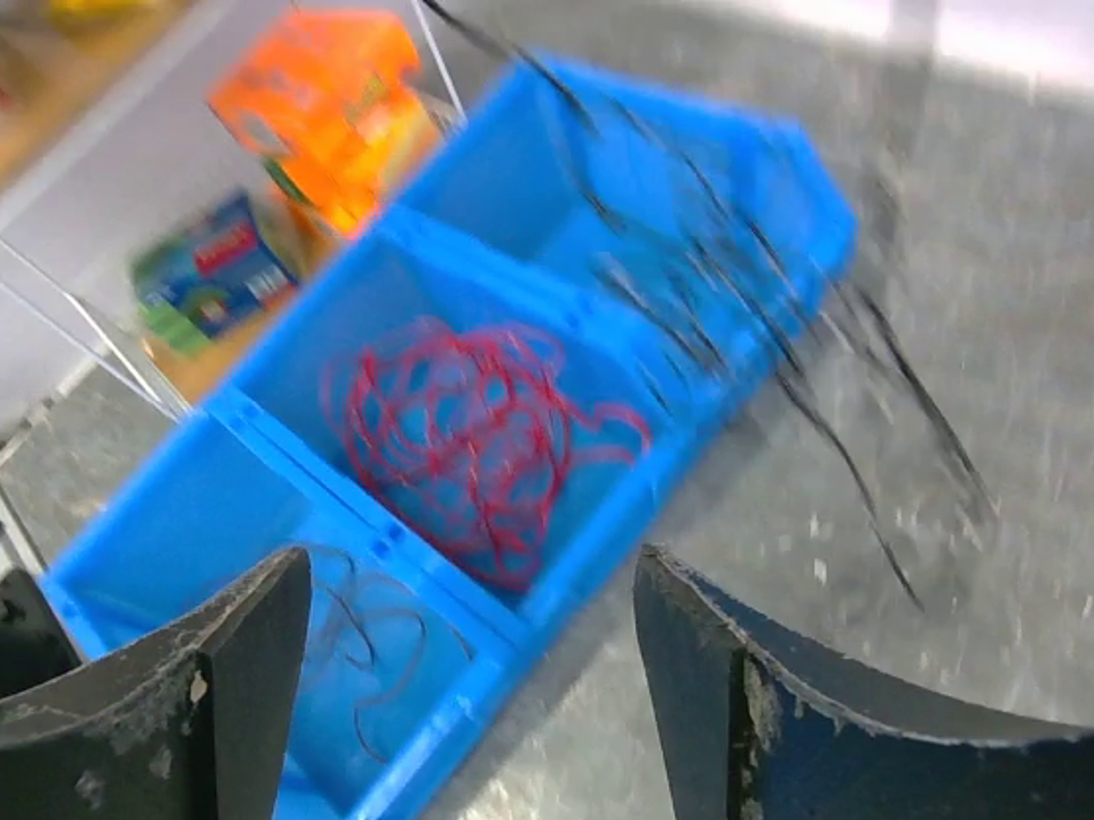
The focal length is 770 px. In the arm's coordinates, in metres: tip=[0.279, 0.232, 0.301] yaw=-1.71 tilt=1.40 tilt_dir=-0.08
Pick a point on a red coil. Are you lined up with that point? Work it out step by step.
Red coil: at (459, 421)
Spot straight below the gripper: (667, 769)
Offset right in the image ~ -0.109 m
Offset up in the image ~ 0.232 m
Image right, in the arm's axes = (cos(yaw), sin(yaw)) = (cos(-1.71), sin(-1.71)) = (-0.139, -0.990)
Image up, in the arm's axes = (-sin(yaw), cos(yaw)) = (0.990, -0.139)
Move = offset right * image right + offset up * image up = -0.109 * (-0.139, -0.990) + 0.232 * (0.990, -0.139) = (0.245, 0.076) m
Goal = tip + move = (0.279, 0.232) + (0.245, 0.076) = (0.524, 0.308) m
Length of the move = sqrt(0.245**2 + 0.076**2) = 0.257 m
Lined up (within 0.02 m)? 0.257 >= 0.02, so no
